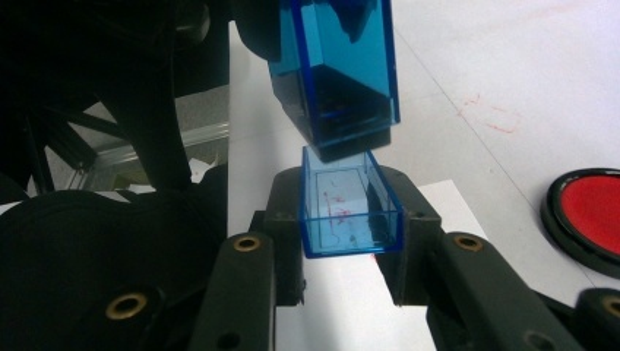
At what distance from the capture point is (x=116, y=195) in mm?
273

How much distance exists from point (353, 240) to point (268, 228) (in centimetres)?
2.1

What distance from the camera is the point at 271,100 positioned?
316mm

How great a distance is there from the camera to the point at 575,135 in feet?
0.753

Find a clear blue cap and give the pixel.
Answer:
(351, 212)

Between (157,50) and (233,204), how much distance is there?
0.142 m

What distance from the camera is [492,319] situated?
1.95 inches

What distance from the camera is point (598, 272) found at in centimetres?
16.9

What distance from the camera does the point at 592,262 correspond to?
16.7 centimetres

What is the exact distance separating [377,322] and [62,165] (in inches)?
59.96

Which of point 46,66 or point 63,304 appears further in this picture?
point 46,66

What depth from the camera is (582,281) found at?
0.168 m

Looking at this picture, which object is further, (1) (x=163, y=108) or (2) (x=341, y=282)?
(1) (x=163, y=108)

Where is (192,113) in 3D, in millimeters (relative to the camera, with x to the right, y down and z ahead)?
(-534, -281, 1449)

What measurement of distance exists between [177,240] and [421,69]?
0.275 m

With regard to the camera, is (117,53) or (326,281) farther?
(117,53)

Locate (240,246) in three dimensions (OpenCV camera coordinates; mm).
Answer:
(-15, 16, 71)

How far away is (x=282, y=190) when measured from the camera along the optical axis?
0.093m
